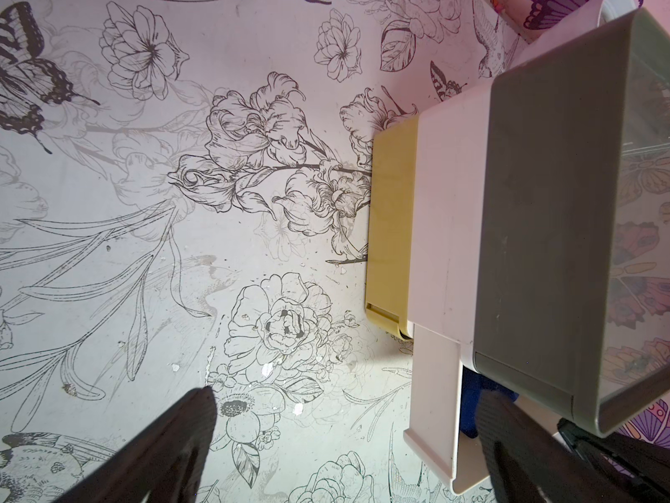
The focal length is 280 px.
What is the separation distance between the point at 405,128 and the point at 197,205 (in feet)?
0.655

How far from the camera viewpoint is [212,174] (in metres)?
0.250

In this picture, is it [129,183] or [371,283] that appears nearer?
[129,183]

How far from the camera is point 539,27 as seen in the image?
0.425 metres

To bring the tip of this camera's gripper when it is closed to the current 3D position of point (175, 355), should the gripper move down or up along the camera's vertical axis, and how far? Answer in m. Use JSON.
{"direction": "down", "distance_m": 0.034}

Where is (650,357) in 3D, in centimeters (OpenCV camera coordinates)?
(21.3, 6.6, 18.0)

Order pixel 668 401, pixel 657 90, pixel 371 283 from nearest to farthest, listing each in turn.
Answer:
pixel 657 90
pixel 371 283
pixel 668 401

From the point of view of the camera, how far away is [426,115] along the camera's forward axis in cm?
23.9

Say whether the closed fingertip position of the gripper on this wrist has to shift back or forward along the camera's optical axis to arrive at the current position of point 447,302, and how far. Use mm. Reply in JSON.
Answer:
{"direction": "forward", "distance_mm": 118}

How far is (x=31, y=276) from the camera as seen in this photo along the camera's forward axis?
8.17 inches

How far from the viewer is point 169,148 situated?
9.27 inches

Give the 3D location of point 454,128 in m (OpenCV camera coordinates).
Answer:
(0.092, -0.089, 0.211)

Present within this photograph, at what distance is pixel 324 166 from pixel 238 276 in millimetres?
133

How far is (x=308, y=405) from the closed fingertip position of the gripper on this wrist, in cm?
23.7

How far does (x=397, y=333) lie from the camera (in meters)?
0.272

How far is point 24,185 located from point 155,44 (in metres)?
0.133

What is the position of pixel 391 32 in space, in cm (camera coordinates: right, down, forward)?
(6.5, -23.4, 31.5)

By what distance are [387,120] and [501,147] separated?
0.171 m

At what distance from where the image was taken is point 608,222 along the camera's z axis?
0.127m

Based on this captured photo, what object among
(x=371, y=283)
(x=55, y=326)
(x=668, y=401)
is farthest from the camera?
(x=668, y=401)

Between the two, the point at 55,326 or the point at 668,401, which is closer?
the point at 55,326

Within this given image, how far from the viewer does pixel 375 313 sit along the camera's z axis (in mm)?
306

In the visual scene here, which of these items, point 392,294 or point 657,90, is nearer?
point 657,90

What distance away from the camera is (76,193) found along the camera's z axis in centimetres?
21.4

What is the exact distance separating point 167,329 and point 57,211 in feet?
0.364

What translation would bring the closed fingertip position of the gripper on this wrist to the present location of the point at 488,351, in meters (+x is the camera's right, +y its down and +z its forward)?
(0.097, 0.013, 0.086)

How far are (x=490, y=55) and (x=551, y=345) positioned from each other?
1.327 ft
